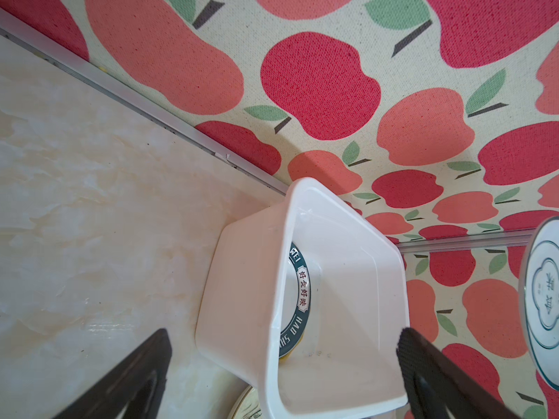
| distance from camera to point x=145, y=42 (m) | 0.288 |
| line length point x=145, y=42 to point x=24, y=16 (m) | 0.130 |
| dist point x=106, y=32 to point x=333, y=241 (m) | 0.424 |
